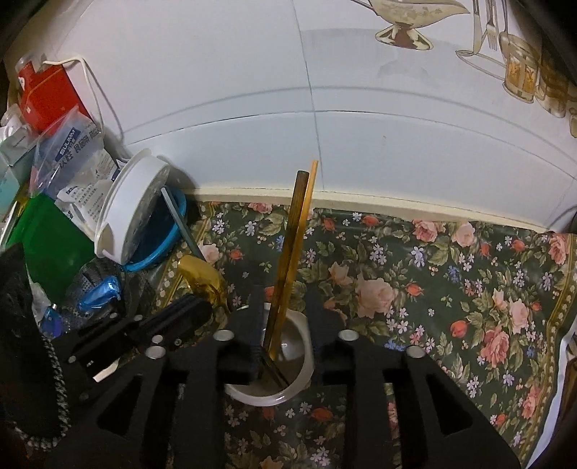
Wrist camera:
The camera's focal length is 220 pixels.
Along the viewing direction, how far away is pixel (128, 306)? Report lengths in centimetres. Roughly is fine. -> 29 centimetres
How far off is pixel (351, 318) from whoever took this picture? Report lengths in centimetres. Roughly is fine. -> 25 centimetres
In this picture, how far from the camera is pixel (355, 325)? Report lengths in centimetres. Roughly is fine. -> 24 centimetres
